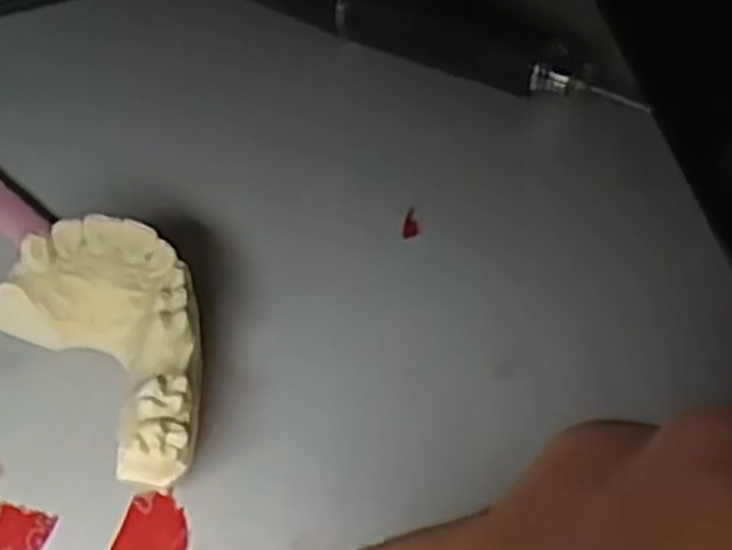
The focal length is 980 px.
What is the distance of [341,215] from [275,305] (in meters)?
0.03

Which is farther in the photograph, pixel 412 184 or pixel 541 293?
pixel 412 184

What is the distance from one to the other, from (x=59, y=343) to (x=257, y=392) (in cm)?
4.8

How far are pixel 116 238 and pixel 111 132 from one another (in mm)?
88

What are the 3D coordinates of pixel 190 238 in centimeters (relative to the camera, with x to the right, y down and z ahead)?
(-4.7, -1.0, 26.2)

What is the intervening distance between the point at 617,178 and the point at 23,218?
0.531 ft

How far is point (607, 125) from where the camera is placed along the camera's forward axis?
0.27 metres

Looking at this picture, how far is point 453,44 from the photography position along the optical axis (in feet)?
0.93

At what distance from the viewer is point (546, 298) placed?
0.24m

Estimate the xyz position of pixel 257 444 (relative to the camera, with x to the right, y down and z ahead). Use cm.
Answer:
(-2.5, 3.8, 22.3)

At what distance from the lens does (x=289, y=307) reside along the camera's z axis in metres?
0.24

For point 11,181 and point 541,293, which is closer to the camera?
point 541,293

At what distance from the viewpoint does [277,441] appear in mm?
224

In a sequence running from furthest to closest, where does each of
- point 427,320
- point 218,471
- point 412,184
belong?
point 412,184 > point 427,320 > point 218,471

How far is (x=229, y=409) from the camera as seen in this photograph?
228 millimetres

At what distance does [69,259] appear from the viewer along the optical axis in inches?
8.88

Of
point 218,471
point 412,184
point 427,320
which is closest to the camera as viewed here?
point 218,471

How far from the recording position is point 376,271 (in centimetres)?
25.1

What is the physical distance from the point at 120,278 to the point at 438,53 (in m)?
0.12

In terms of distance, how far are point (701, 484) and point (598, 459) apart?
2.7cm

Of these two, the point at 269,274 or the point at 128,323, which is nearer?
the point at 128,323

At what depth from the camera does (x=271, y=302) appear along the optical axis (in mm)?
246

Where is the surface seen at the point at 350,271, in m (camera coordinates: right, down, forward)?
(-0.004, -0.001, 0.250)
